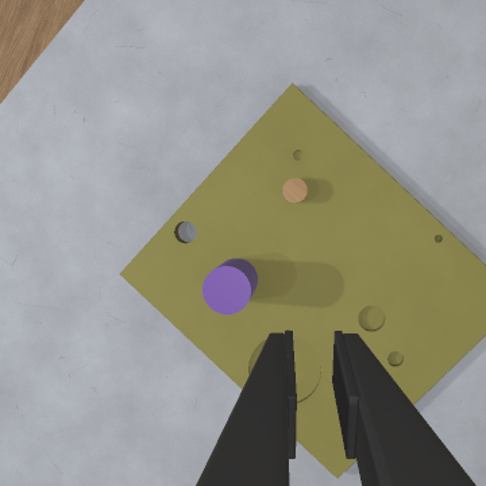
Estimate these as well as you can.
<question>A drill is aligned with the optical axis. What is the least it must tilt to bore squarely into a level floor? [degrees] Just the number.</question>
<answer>9</answer>
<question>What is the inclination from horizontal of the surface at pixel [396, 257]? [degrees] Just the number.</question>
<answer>0</answer>
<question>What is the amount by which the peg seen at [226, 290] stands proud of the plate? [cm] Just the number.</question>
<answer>4</answer>
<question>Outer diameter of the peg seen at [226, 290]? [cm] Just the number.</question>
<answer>3</answer>
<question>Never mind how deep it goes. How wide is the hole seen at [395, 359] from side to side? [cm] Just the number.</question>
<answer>1</answer>
